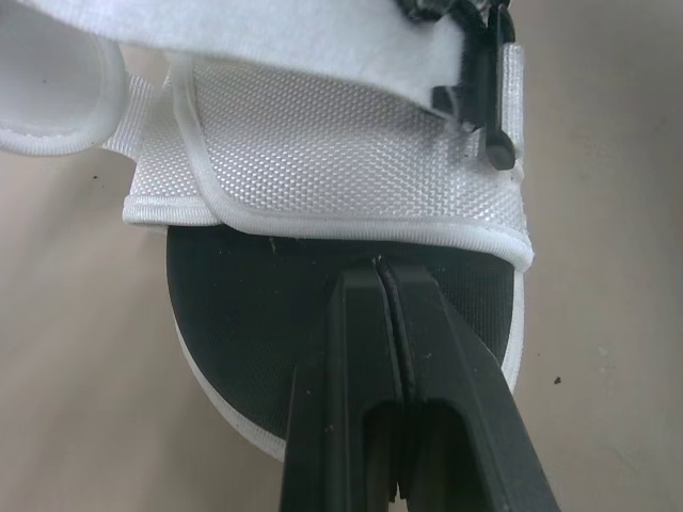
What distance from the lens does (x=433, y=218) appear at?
0.09 m

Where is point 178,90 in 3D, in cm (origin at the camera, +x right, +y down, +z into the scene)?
(-4.8, -4.9, 12.2)

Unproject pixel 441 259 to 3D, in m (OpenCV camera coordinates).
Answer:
(0.022, 0.001, 0.096)

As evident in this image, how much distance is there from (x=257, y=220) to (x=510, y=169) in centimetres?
5.9

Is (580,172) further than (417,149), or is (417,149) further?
(580,172)

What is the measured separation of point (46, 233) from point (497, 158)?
0.21m

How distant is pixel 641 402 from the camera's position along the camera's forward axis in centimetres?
10.5

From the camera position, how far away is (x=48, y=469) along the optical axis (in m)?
0.13

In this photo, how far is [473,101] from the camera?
8.8 cm

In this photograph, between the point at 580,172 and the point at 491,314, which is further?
the point at 580,172

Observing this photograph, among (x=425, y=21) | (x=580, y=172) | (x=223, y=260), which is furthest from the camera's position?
(x=580, y=172)

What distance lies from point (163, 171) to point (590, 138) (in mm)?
155

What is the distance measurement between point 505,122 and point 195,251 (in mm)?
83

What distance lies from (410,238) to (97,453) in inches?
4.67

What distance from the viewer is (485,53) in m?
0.09

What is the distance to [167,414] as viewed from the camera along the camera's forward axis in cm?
12.8

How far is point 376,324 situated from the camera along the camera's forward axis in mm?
65

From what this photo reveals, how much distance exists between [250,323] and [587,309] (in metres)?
0.10

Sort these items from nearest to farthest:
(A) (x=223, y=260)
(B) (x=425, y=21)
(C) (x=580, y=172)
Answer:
(B) (x=425, y=21) → (A) (x=223, y=260) → (C) (x=580, y=172)

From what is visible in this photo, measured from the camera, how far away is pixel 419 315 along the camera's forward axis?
0.218ft

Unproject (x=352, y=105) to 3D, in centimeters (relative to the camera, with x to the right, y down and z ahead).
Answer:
(0.2, -3.7, 10.3)

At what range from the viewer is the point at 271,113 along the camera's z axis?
11.0 centimetres
